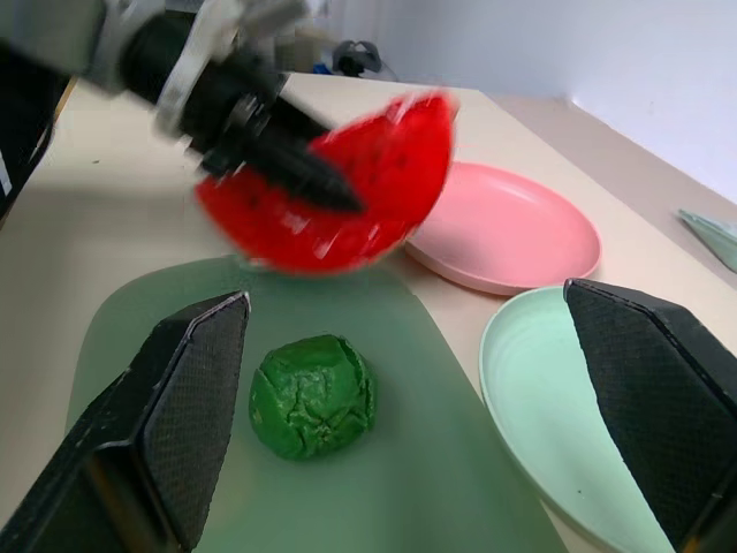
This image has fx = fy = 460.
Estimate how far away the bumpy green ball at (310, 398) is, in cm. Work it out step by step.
Real size ≈ 5.8 cm
Edge pixels: (250, 417), (375, 378)
Size in the image = sqrt((375 - 250)^2 + (417 - 378)^2) = 131 px
Depth = focal length * real size / size in the image = 460 * 5.8 / 131 = 20.4 cm
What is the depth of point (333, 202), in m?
0.244
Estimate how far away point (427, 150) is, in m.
0.243
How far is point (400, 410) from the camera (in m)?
0.244
